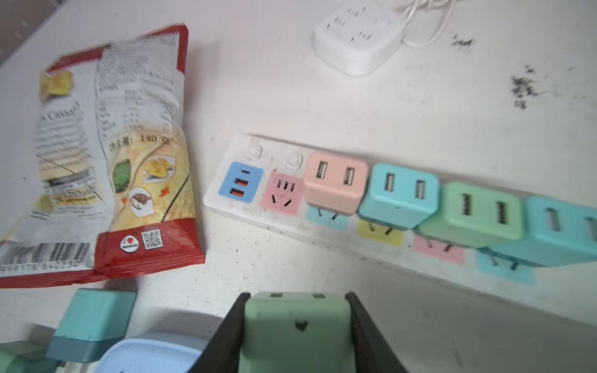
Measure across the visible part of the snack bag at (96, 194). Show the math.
Physical size: about 23.3 cm
Opposite edges: (86, 50), (102, 279)
Size in pixels = sqrt((102 - 86)^2 + (279 - 50)^2) = 230 px
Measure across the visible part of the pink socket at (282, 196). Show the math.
Physical size: about 3.3 cm
Opposite edges: (277, 212), (289, 175)
Size in pixels = sqrt((289 - 277)^2 + (212 - 175)^2) = 39 px
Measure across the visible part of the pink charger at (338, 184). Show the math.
Physical size: about 4.0 cm
Opposite edges: (303, 176), (365, 190)
Size in pixels = sqrt((365 - 303)^2 + (190 - 176)^2) = 64 px
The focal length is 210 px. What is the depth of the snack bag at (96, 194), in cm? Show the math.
Depth = focal length * physical size / size in pixels = 210 * 23.3 / 230 = 21.3 cm
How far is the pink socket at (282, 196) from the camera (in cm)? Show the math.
Depth = focal length * physical size / size in pixels = 210 * 3.3 / 39 = 17.8 cm
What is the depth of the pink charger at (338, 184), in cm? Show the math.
Depth = focal length * physical size / size in pixels = 210 * 4.0 / 64 = 13.1 cm
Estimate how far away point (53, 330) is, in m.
0.190
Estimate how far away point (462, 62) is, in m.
0.265
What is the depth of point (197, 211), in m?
0.221
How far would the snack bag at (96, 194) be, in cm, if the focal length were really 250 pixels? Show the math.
Depth = focal length * physical size / size in pixels = 250 * 23.3 / 230 = 25.3 cm
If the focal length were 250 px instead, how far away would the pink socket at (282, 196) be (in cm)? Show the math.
Depth = focal length * physical size / size in pixels = 250 * 3.3 / 39 = 21.2 cm
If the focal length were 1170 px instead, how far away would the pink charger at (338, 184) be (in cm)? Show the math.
Depth = focal length * physical size / size in pixels = 1170 * 4.0 / 64 = 73.1 cm
